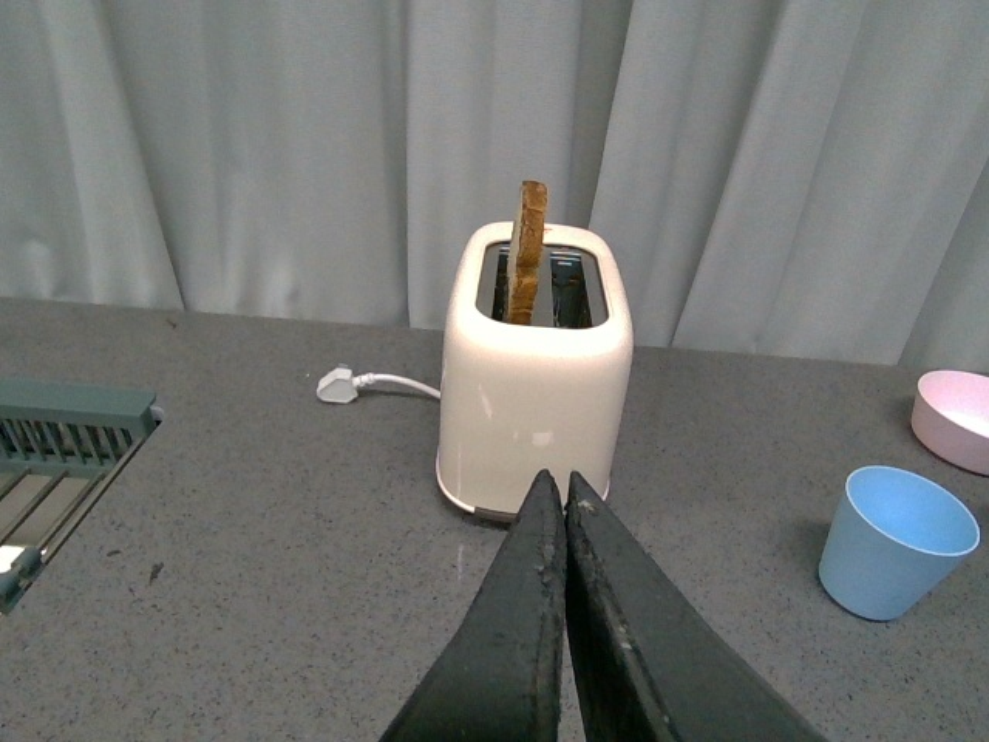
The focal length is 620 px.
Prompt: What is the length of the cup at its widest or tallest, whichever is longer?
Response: Roughly 0.103m.

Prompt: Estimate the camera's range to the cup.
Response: I'd estimate 0.393m.

